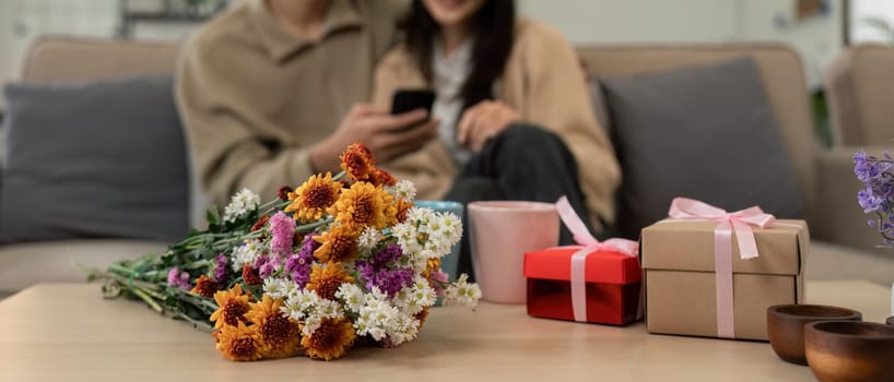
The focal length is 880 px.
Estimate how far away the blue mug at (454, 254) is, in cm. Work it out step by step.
Edges: (419, 200), (453, 280)
Actual span ≈ 10.1 cm
Span in the image = √((453 - 419)² + (280 - 200)²) = 87 px
Distance = focal length × actual span / span in the image = 880 × 10.1 / 87 = 102.2 cm
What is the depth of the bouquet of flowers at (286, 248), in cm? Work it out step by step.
Edges: (90, 273), (479, 297)
Actual span ≈ 32.0 cm
Span in the image = √((479 - 90)² + (297 - 273)²) = 390 px
Distance = focal length × actual span / span in the image = 880 × 32.0 / 390 = 72.2 cm
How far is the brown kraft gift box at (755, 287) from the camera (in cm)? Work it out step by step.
Edges: (643, 279), (805, 279)
Actual span ≈ 14.6 cm
Span in the image = 805 - 643 = 162 px
Distance = focal length × actual span / span in the image = 880 × 14.6 / 162 = 79.3 cm
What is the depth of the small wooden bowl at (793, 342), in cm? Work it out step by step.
Edges: (766, 320), (862, 320)
Actual span ≈ 7.6 cm
Span in the image = 862 - 766 = 96 px
Distance = focal length × actual span / span in the image = 880 × 7.6 / 96 = 69.7 cm
